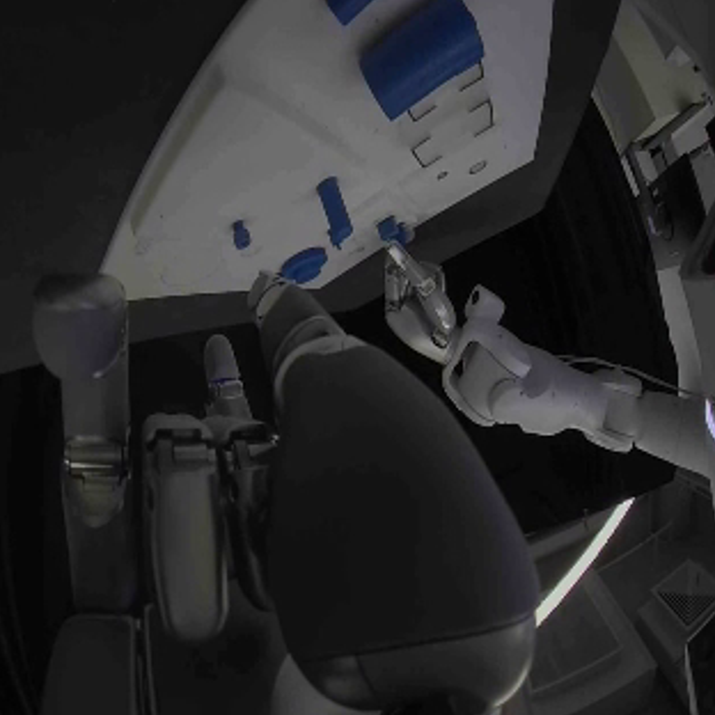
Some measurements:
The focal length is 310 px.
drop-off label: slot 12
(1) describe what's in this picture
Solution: A dim view past a robot hand's fingers shows a white board with several blue parts on it and a second light-coloured robot hand reaching toward it.
(2) Where along the depth axis is the spot at pixel [308, 161], counting from the camera (metres)? A rough figure will do.
Solution: approximately 0.20 m
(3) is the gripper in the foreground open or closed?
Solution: The foreground hand looks open, with its fingers spread apart.
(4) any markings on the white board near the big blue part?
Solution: Yes, there are dark bracket-like outlines on the board beside the big blue part.
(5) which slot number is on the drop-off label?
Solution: The drop-off label says slot 12.
